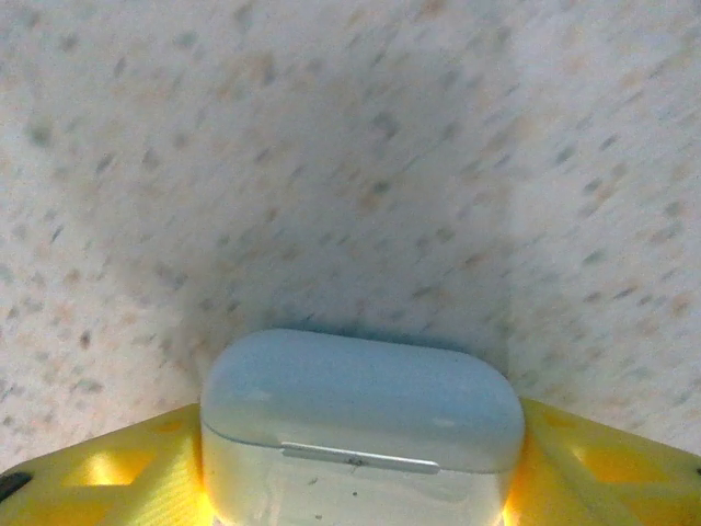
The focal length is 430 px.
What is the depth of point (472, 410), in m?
0.071
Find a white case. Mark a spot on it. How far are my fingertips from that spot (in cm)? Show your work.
Where the fingertips would meet: pixel (358, 426), depth ≈ 9.3 cm
White case: pixel (330, 430), depth ≈ 7.1 cm
Forward = object depth − fingertip depth = 7.1 − 9.3 = -2.2 cm
Right of the fingertips ≈ -0.5 cm
Down from the fingertips ≈ -0.8 cm
Distance = √(forward² + right² + down²) = √((-2.2)² + (-0.5)² + (-0.8)²) = 2.4 cm
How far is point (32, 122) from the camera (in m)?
0.078
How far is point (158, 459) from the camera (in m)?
0.068
